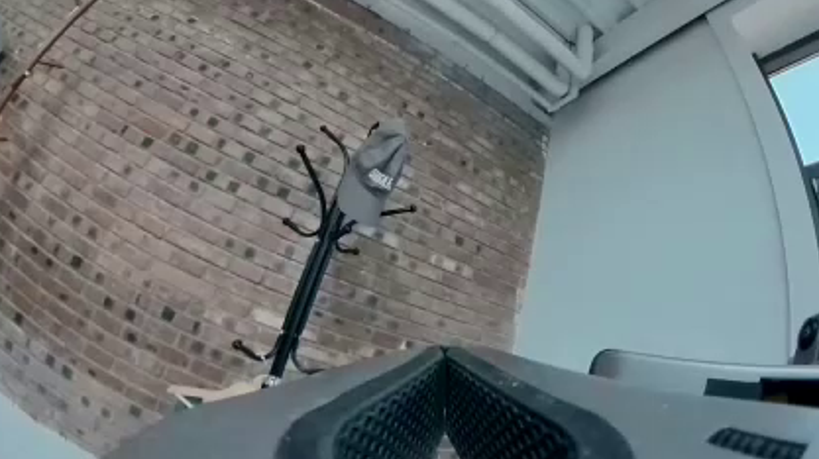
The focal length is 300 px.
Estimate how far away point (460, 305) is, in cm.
121.4
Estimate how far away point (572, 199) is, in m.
1.45
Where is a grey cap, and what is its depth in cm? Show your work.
Position in the image: (374, 171)
Opposite edges: (352, 216), (400, 119)
Apparent span = sqrt((400 - 352)^2 + (216 - 119)^2) = 108 px
True span ≈ 26.3 cm
Distance = focal length * true span / apparent span = 300 * 26.3 / 108 = 73.1 cm
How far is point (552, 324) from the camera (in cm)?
120.8
